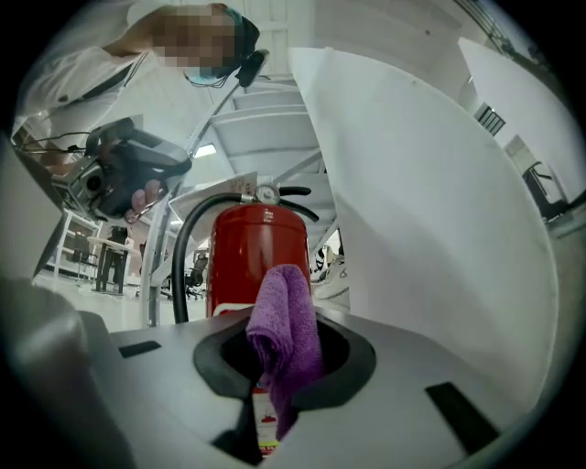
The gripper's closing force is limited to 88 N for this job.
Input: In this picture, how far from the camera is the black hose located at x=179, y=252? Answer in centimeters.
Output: 12 cm.
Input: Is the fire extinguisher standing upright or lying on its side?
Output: Standing upright
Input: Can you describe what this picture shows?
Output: A fisheye view shows a purple cloth in front of a red fire extinguisher with a black hose, with a large white panel on the right and a person holding a dark device on the left.
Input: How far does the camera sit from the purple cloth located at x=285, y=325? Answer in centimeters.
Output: 7 cm.
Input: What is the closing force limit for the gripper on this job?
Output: The closing force limit is 88 N.
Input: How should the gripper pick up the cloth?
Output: Pinch a fold of the soft fabric and lift it gently, keeping clear of the things around it.
